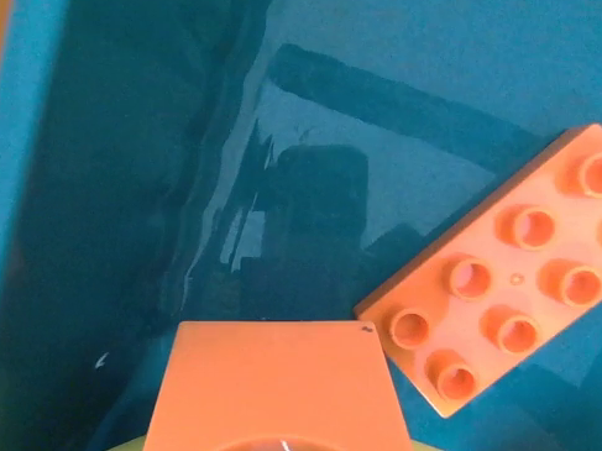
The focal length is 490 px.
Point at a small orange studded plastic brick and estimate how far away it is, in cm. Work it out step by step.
Location: (576, 223)
Edges: (473, 212), (562, 329)
Span in the image = √((562 - 473)² + (329 - 212)²) = 147 px
Actual span ≈ 3.2 cm
Distance from the camera = focal length × actual span / span in the image = 490 × 3.2 / 147 = 10.7 cm
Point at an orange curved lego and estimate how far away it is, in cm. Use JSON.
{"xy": [271, 417], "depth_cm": 6.1}
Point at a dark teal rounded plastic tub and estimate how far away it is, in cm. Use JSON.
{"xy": [210, 148], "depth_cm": 10.4}
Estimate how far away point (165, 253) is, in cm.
10.5
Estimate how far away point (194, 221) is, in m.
0.108
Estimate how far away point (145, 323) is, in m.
0.107
